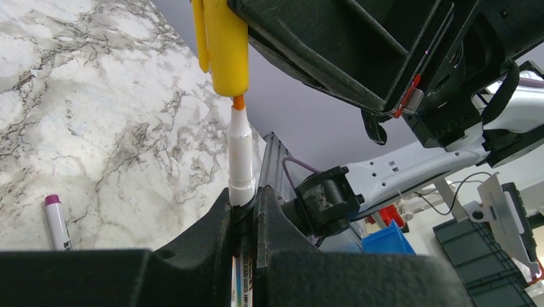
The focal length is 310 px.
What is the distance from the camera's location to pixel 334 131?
29.45 inches

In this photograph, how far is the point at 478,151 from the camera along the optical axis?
0.426 m

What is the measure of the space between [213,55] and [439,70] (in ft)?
0.331

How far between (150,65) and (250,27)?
428mm

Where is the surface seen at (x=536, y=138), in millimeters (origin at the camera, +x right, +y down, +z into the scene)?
(336, -19, 403)

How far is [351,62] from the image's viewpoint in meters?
0.119

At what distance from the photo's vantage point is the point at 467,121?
0.238m

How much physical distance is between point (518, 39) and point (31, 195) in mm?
339

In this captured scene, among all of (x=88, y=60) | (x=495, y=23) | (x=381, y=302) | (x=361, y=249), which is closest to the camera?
(x=381, y=302)

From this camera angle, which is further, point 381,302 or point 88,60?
point 88,60

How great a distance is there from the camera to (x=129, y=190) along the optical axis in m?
0.306

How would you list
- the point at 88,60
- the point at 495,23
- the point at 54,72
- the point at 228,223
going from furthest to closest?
the point at 88,60
the point at 54,72
the point at 495,23
the point at 228,223

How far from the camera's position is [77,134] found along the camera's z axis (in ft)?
0.942

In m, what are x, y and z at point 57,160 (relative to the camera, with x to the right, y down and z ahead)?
(-0.181, 0.006, 0.256)

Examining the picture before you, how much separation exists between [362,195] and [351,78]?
0.350 m

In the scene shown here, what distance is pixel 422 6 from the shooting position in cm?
12.1

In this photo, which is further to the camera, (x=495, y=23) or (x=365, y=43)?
(x=495, y=23)

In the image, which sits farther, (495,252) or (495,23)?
(495,252)

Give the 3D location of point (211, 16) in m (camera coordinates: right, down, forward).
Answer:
(-0.015, -0.035, 0.079)

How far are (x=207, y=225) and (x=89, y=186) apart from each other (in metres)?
0.224

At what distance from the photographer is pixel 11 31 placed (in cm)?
28.4

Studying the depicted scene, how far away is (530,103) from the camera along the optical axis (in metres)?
0.348

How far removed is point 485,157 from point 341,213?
0.703 ft
